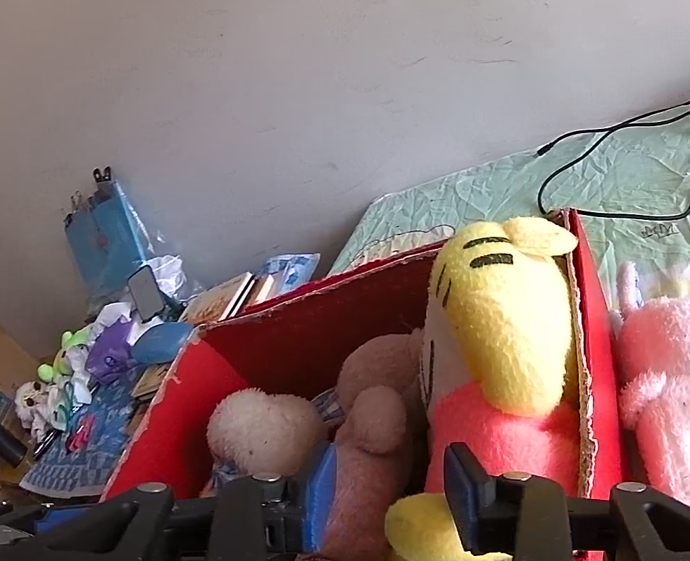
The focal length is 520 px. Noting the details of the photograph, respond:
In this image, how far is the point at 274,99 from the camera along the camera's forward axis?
0.74 meters

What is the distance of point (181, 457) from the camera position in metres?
0.35

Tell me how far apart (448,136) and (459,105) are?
0.05 metres

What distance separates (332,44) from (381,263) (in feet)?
1.49

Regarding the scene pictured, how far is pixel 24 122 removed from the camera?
37.18 inches

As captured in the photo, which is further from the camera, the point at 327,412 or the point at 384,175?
the point at 384,175

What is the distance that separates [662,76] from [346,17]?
40.2 centimetres

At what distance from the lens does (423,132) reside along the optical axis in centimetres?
69.3

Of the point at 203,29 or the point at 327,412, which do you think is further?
the point at 203,29

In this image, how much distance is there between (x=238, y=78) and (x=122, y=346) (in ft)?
1.61

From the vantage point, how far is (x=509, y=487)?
0.09 metres

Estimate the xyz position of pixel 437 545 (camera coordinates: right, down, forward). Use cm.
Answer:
(2.6, 7.7, 13.8)

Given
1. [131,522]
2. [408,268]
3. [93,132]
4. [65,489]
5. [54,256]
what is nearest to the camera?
[131,522]

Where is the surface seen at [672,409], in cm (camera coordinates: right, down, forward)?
(14.9, 5.7, 20.1)

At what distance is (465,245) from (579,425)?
8.6cm

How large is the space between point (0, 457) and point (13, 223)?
593 millimetres

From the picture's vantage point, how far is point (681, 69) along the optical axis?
50.2cm

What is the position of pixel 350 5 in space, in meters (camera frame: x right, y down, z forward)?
(0.001, -0.354, 0.611)

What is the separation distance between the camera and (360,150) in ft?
2.44

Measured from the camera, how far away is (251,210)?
887 mm

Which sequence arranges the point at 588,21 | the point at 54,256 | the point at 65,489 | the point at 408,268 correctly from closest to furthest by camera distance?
the point at 408,268 → the point at 588,21 → the point at 65,489 → the point at 54,256

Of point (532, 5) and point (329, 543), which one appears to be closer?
point (329, 543)

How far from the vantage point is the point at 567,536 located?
0.220ft
